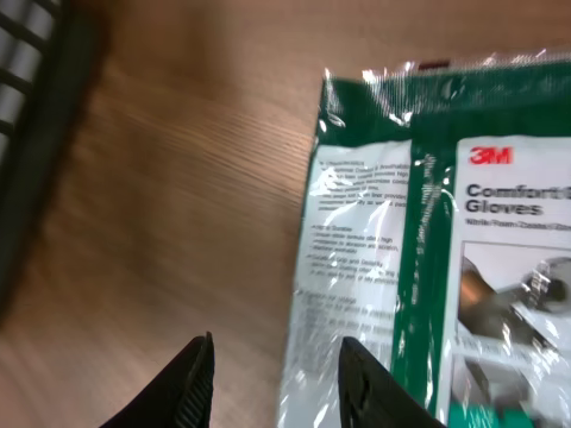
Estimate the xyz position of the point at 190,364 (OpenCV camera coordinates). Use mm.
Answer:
(-18, 29, 74)

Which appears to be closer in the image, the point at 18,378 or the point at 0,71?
the point at 0,71

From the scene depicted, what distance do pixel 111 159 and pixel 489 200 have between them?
0.867 feet

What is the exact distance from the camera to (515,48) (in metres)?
0.18

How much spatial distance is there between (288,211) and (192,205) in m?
0.07

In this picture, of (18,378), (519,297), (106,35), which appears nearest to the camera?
(519,297)

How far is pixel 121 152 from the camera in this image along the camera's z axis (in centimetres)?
29.6

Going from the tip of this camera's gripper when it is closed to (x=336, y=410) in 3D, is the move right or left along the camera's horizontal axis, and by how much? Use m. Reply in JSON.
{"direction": "right", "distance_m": 0.026}

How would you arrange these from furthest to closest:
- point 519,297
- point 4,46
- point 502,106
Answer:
point 4,46, point 502,106, point 519,297

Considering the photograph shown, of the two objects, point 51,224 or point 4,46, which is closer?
point 4,46

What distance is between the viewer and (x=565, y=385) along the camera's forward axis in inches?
5.84

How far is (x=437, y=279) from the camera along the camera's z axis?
17.4 centimetres

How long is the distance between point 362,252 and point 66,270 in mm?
241

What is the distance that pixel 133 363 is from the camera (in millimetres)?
252

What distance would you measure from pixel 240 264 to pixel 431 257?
10.7 cm

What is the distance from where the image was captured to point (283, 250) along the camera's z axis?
0.22 meters

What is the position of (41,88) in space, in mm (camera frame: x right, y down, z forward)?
(-200, -103, 307)

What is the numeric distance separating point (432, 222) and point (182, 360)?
137 millimetres

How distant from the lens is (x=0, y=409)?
0.30 m

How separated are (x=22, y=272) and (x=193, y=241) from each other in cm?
18.9

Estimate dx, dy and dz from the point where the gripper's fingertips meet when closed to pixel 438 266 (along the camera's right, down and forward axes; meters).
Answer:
(0.071, -0.011, 0.080)

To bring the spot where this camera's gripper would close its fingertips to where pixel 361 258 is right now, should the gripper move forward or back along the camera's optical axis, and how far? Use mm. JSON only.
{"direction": "forward", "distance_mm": 92}

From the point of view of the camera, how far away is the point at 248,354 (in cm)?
21.6

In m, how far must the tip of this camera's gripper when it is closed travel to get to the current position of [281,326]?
0.12

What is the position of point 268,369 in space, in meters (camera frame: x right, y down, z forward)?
(-0.009, 0.084, 0.208)

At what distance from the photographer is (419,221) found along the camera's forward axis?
18.1cm

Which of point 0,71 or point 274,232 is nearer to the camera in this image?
point 274,232
